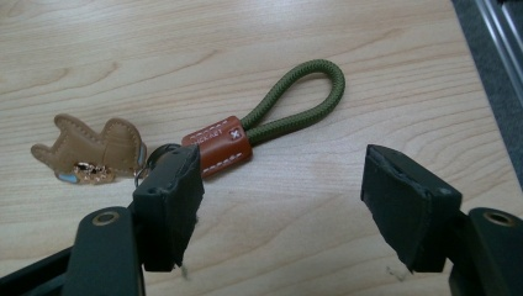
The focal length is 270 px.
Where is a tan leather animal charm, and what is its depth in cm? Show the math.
Location: (93, 148)
Endpoints: (35, 145), (145, 155)
Size in pixels = √((145 − 35)² + (155 − 145)²) = 110 px
Actual size ≈ 5.4 cm
Distance = focal length × actual size / size in pixels = 270 × 5.4 / 110 = 13.3 cm
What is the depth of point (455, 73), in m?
0.153
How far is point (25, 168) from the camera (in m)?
0.155
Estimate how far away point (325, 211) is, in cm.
13.6
